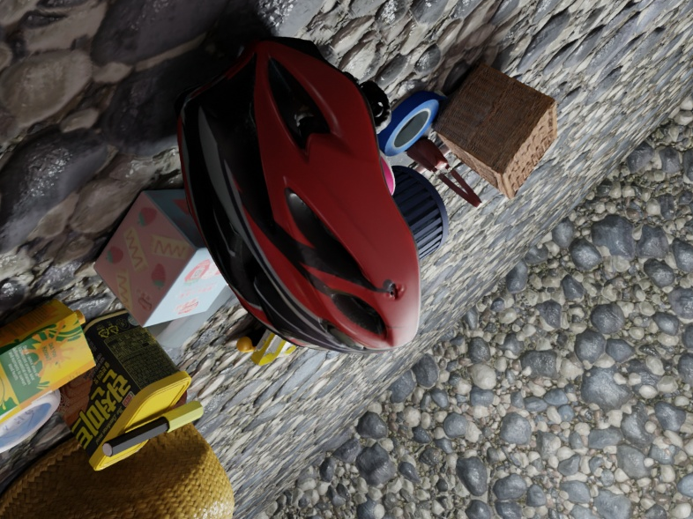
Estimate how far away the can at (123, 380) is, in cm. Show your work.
Endpoints: (86, 323), (150, 439)
True size ≈ 13.6 cm
Apparent size = √((150 − 86)² + (439 − 323)²) = 132 px
Focal length ≈ 810 px
Depth = focal length × true size / apparent size = 810 × 13.6 / 132 = 83.5 cm
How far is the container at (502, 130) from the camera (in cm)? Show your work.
Endpoints: (450, 95), (540, 160)
True size ≈ 14.9 cm
Apparent size = √((540 − 450)² + (160 − 95)²) = 111 px
Depth = focal length × true size / apparent size = 810 × 14.9 / 111 = 108.7 cm
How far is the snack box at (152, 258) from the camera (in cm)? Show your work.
Endpoints: (140, 193), (195, 314)
True size ≈ 11.9 cm
Apparent size = √((195 − 140)² + (314 − 193)²) = 133 px
Depth = focal length × true size / apparent size = 810 × 11.9 / 133 = 72.5 cm
